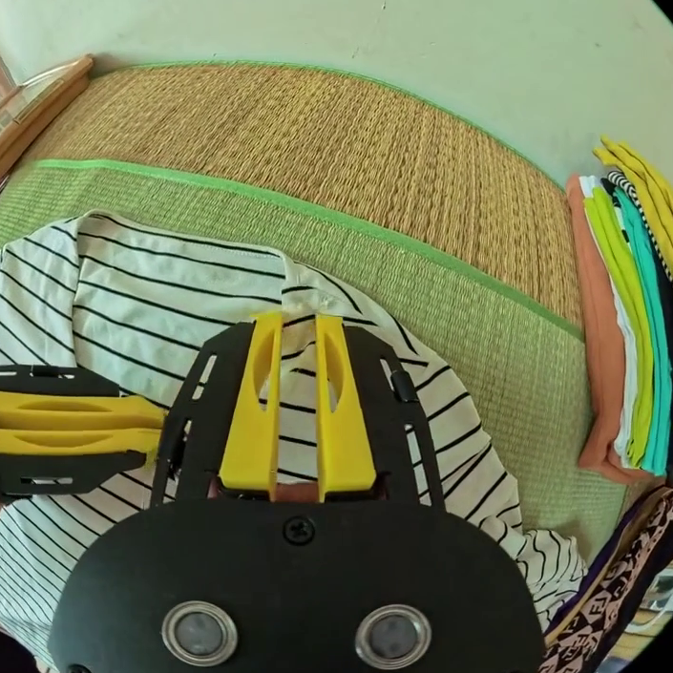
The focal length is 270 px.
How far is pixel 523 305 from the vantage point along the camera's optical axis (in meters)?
0.233

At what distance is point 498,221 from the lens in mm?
254

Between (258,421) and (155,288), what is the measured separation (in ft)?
0.541

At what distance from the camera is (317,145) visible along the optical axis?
0.757 feet

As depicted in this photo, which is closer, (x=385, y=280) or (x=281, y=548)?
(x=281, y=548)

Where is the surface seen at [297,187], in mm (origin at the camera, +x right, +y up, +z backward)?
(-32, 134, -216)

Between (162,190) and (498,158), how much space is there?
0.416 m

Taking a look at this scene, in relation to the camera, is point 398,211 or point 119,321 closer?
point 119,321

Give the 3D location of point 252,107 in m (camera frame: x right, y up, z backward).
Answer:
(-0.089, 0.269, -0.232)

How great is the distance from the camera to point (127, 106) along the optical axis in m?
0.209

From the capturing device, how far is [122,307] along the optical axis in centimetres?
16.3

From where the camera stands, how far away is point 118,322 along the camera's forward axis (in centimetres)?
16.1

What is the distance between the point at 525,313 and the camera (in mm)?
232

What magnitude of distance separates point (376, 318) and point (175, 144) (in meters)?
0.277

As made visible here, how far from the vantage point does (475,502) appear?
175 millimetres

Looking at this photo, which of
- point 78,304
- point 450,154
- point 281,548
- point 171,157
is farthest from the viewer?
point 450,154

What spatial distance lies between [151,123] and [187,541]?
1.294ft

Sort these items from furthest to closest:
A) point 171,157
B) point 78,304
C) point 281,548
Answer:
1. point 171,157
2. point 78,304
3. point 281,548

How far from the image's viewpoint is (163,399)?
0.520ft

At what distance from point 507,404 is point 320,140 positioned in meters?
0.308

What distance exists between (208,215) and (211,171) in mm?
59

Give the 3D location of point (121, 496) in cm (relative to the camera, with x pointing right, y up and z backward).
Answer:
(-15.3, -12.3, -13.5)

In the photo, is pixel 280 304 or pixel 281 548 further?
pixel 280 304
